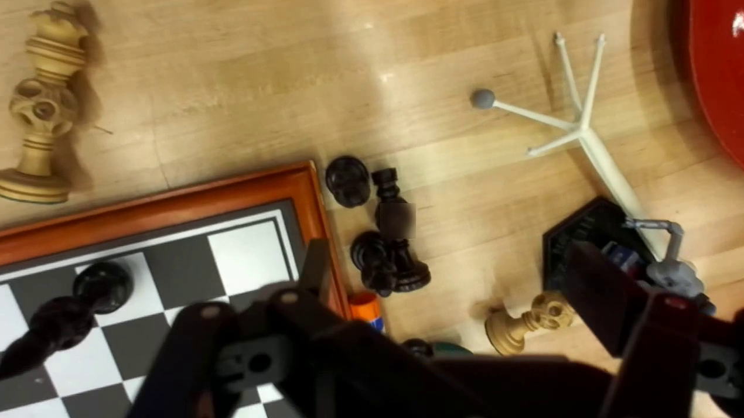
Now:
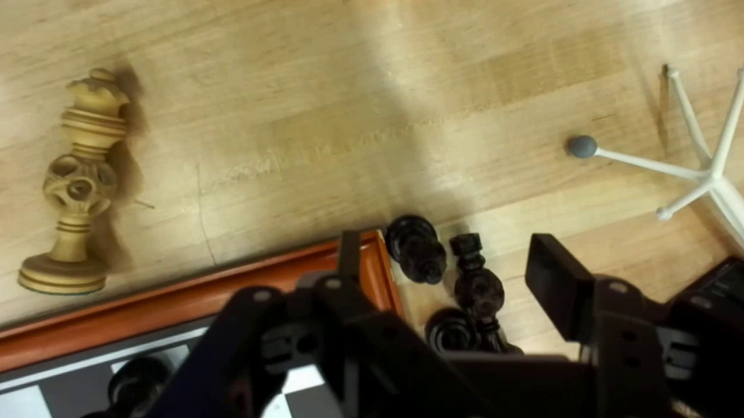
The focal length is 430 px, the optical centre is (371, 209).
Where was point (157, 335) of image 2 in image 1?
[115, 243]
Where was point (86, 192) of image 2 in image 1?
[50, 114]
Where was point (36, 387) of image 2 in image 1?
[6, 286]
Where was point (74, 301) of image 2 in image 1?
[40, 213]
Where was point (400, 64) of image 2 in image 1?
[334, 17]
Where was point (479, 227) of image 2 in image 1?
[397, 163]
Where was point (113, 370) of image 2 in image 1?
[77, 272]
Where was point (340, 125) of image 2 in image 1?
[280, 68]
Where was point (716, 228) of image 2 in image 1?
[588, 173]
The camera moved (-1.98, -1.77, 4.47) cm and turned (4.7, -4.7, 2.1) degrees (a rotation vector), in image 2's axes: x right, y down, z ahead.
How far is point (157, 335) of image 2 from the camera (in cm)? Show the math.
Same point in image 1: (115, 243)
Lens distortion: small
With the camera's turn undone = (115, 243) rotated by (-4.7, 4.7, -2.1) degrees = (160, 285)
Shift in y = 285 − 335 = -50 px
Pixels from centre = 285 − 209 = 76 px
Depth = (focal length × move down − pixels from centre × move ahead) ÷ shift = (430 × (-1.77) − 76 × 4.47) ÷ (-50) = (-761.1 − 339.72) ÷ (-50) = -1100.82 ÷ (-50) = 22.0 cm
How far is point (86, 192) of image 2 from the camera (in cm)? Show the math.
Same point in image 1: (50, 114)
Lens distortion: small
With the camera's turn undone = (50, 114) rotated by (-4.7, 4.7, -2.1) degrees = (103, 165)
Shift in y = 165 − 192 = -27 px
Pixels from centre = 165 − 209 = -44 px
Depth = (focal length × move down − pixels from centre × move ahead) ÷ shift = (430 × (-1.77) − (-44) × 4.47) ÷ (-27) = (-761.1 − (-196.68)) ÷ (-27) = -564.42 ÷ (-27) = 20.9 cm
